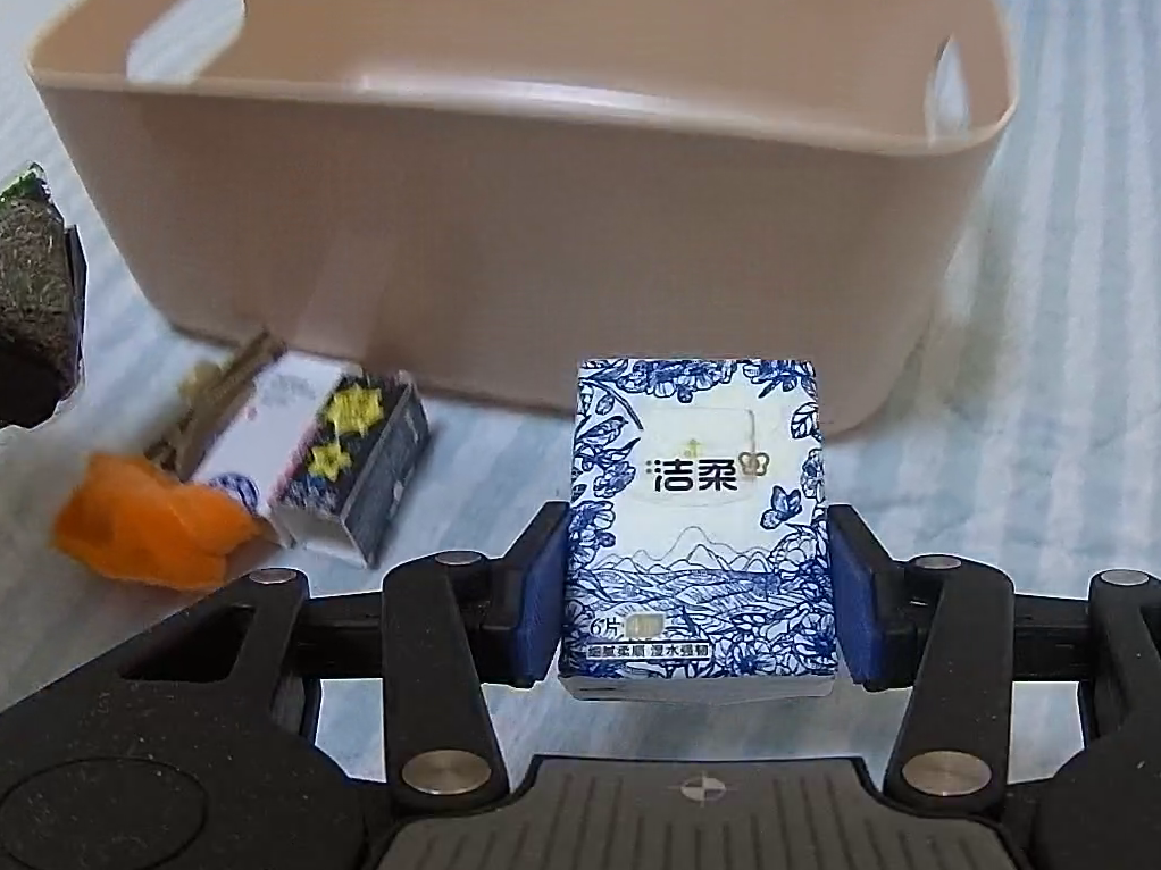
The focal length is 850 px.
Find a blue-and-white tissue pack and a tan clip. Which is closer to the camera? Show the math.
Blue-and-white tissue pack: at (696, 523), depth ≈ 12.7 cm
Tan clip: at (208, 398), depth ≈ 23.4 cm
Depths: 12.7 < 23.4
Closer: blue-and-white tissue pack
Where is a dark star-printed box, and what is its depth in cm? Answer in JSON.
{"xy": [361, 454], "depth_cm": 21.3}
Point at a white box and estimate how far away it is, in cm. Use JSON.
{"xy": [276, 432], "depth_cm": 22.5}
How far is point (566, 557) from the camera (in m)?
0.123
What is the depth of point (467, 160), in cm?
17.8
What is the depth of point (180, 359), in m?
0.258
